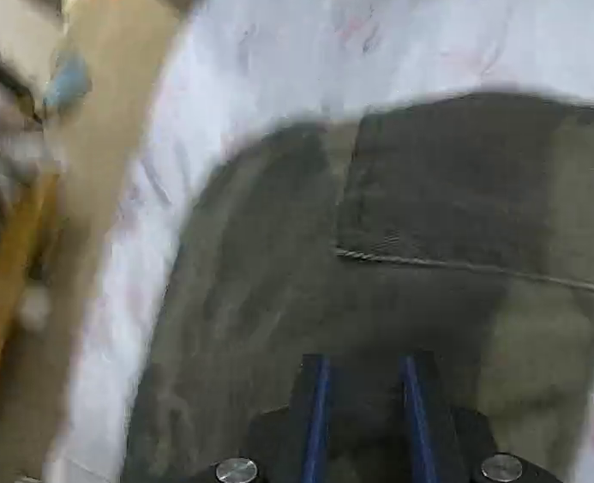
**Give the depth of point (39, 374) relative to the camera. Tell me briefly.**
Maybe 132.6 centimeters.

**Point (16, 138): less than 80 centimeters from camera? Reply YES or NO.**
NO.

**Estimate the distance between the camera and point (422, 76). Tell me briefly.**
27.4 centimeters, roughly.

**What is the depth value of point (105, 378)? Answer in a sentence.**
I'd say 30.5 centimeters.

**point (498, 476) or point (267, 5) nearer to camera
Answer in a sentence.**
Point (498, 476) sits closer.

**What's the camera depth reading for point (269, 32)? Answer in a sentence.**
I'd say 37.3 centimeters.

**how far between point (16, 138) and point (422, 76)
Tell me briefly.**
roughly 150.6 centimeters

